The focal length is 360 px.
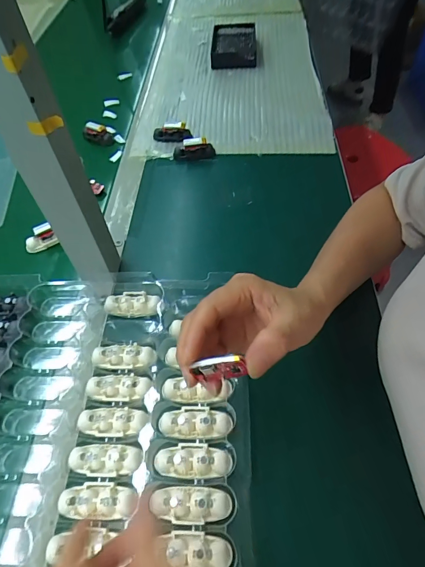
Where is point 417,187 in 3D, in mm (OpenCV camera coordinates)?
(193, -90, 338)

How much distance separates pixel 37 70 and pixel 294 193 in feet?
1.23

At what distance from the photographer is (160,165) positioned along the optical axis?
56.3cm

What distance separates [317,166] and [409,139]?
5.651 feet

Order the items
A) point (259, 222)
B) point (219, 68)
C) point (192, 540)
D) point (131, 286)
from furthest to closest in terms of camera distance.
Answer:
point (219, 68)
point (259, 222)
point (131, 286)
point (192, 540)

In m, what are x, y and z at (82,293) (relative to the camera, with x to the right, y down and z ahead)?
(-0.151, 0.012, 0.417)

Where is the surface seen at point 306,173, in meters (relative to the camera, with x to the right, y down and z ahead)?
(0.143, -0.166, 0.541)

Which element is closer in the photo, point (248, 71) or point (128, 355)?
point (128, 355)

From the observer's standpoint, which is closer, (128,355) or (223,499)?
(223,499)

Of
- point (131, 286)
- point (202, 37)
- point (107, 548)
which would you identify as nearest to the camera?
point (107, 548)

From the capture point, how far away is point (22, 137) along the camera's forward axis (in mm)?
275

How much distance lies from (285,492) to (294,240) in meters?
0.36

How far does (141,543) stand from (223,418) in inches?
4.44

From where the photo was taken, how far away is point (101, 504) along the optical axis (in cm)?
28.4

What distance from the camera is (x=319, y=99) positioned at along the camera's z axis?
2.096 ft

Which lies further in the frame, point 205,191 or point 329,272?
point 205,191

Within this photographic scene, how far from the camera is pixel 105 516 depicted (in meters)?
0.29

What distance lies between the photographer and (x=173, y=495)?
29.0 cm

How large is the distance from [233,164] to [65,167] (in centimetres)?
30.3

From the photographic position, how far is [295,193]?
541mm

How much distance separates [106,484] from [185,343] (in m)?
0.16

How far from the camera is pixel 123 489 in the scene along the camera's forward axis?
0.29 m

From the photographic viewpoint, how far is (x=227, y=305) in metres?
0.25
